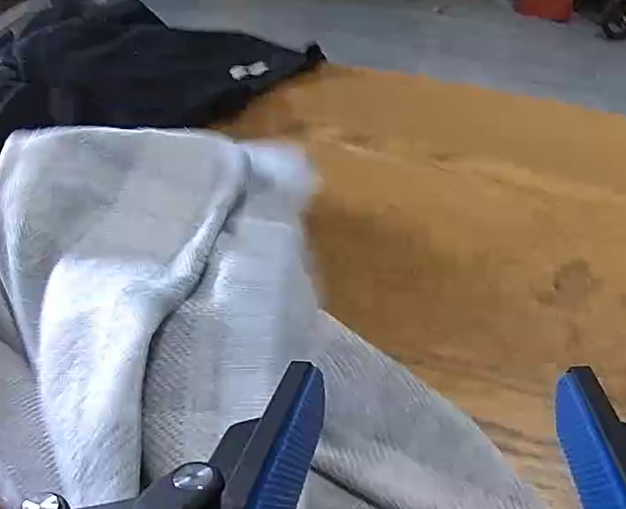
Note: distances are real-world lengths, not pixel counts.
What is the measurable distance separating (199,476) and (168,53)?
0.635 metres

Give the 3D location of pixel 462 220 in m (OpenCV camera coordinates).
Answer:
(0.128, -0.030, 0.451)

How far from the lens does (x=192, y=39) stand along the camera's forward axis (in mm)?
662

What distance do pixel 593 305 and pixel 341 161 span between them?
27.6 centimetres

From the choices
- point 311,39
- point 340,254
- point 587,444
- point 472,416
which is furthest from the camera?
point 311,39

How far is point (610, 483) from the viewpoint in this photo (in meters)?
0.081

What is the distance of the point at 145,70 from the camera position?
60.2 centimetres

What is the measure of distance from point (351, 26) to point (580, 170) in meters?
1.602

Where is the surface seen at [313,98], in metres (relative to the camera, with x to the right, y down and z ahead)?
(-0.003, -0.183, 0.617)

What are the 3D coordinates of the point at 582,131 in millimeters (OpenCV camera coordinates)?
(303, -141, 544)

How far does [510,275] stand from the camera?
1.310ft

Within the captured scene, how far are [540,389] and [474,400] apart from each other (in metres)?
0.047

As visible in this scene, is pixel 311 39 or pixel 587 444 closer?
pixel 587 444

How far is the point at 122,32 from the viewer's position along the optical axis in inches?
25.33

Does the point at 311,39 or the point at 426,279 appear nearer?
the point at 426,279

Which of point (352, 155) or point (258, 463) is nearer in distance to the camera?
point (258, 463)

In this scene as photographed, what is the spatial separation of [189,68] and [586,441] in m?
0.621

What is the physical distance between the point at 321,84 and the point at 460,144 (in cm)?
20.5

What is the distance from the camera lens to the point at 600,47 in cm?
175.0

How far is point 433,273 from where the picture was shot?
0.407 meters

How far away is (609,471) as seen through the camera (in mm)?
83

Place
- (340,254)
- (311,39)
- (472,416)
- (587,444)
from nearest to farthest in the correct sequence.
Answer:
(587,444) < (472,416) < (340,254) < (311,39)

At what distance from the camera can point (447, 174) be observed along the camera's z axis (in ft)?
1.641
